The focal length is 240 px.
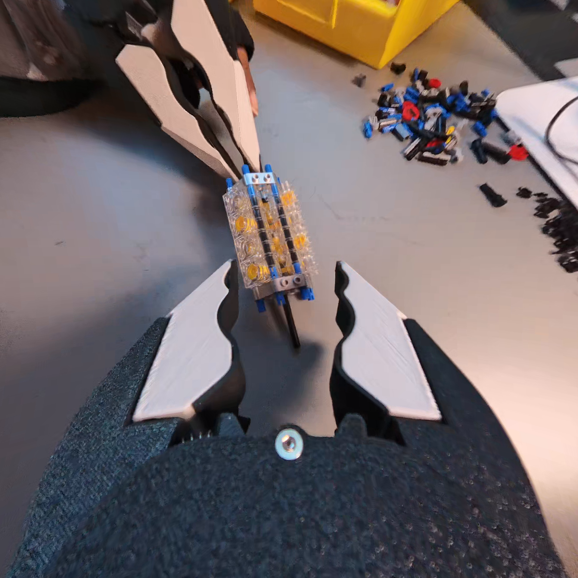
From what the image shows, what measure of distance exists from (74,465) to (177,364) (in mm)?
29

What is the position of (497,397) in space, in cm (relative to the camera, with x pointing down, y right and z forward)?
(6.8, 13.0, 15.1)

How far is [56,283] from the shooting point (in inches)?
6.98

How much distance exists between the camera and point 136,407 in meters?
0.063

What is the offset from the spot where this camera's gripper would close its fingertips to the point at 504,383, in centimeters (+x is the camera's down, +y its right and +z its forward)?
(7.4, 13.6, 0.1)

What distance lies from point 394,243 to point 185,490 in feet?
0.629

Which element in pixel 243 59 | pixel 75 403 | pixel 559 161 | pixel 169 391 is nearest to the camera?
pixel 169 391

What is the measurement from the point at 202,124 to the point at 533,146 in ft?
0.943

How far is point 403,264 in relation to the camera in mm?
183

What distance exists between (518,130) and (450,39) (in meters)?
0.158

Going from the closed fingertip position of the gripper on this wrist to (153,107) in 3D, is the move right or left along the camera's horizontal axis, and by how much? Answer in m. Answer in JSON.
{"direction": "left", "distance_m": 0.089}

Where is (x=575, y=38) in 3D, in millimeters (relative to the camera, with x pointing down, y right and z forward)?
(-296, 339, 287)

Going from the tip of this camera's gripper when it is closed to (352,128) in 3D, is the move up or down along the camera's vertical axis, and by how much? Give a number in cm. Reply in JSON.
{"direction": "up", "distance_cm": 14.1}

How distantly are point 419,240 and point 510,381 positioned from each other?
11.0 cm

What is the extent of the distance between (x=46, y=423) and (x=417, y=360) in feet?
0.682

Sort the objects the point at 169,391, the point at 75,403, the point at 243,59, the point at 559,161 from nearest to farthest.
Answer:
the point at 169,391
the point at 75,403
the point at 243,59
the point at 559,161

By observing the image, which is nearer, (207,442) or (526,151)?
(207,442)

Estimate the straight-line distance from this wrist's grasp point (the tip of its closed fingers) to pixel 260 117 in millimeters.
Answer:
180

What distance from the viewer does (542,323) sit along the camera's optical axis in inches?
6.57

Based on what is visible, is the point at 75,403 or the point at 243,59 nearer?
the point at 75,403

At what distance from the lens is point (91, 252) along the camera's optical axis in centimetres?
18.6

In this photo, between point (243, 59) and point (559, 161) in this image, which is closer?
point (243, 59)

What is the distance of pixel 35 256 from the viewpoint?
0.185 metres

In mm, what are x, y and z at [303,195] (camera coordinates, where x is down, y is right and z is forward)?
(-80, 12, 206)

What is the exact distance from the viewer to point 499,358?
6.26 inches

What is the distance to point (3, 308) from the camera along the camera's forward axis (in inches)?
6.71

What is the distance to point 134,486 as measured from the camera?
45 millimetres
